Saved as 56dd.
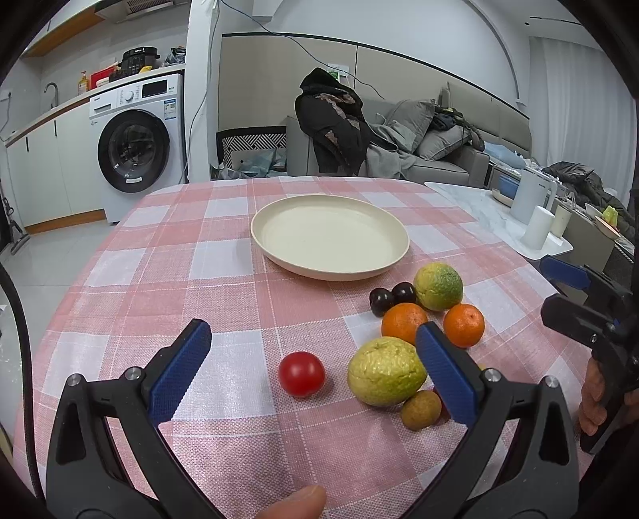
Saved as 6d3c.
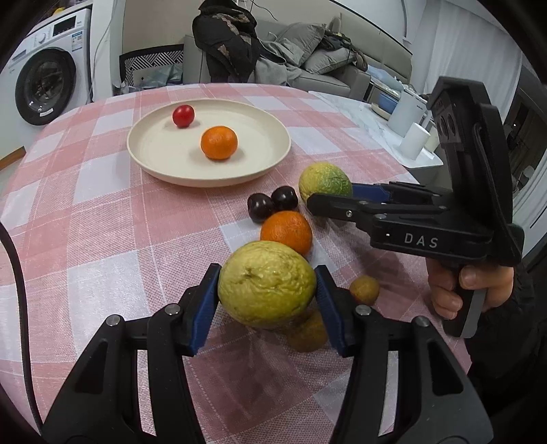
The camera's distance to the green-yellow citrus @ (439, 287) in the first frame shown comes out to 23 centimetres.
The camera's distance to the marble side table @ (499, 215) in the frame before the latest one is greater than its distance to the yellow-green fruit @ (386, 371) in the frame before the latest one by 72 centimetres.
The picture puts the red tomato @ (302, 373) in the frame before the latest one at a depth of 16 centimetres.
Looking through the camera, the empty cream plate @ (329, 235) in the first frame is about 37 centimetres away.
